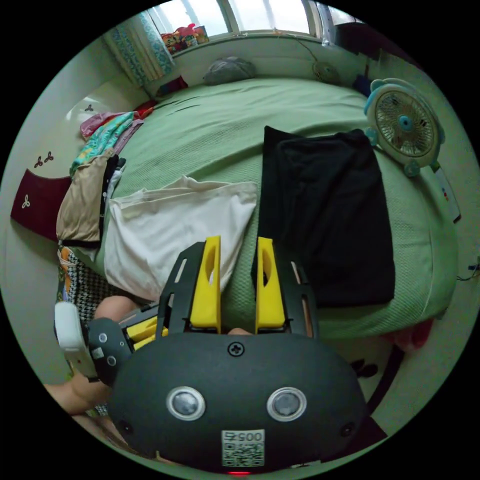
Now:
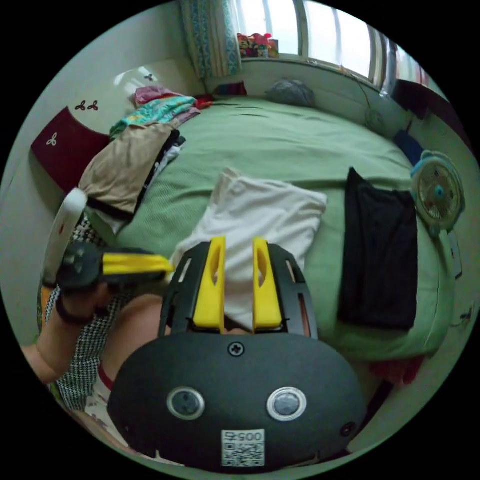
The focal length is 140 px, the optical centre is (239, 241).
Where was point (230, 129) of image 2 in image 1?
[162, 132]
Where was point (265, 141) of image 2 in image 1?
[189, 133]
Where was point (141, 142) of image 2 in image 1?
[88, 180]
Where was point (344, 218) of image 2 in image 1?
[261, 185]
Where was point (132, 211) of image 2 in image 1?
[98, 239]
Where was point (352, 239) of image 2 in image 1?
[268, 207]
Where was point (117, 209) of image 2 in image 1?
[88, 241]
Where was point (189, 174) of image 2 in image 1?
[129, 192]
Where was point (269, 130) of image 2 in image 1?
[196, 119]
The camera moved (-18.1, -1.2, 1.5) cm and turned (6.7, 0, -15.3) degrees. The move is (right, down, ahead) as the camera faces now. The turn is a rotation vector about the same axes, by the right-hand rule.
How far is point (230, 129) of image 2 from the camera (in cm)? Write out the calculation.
Same point in image 1: (162, 132)
Lens distortion: too large to triangulate
Estimated depth ≈ 53.5 cm
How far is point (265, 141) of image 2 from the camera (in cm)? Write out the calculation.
Same point in image 1: (189, 133)
Lens distortion: too large to triangulate
Estimated depth ≈ 45.0 cm
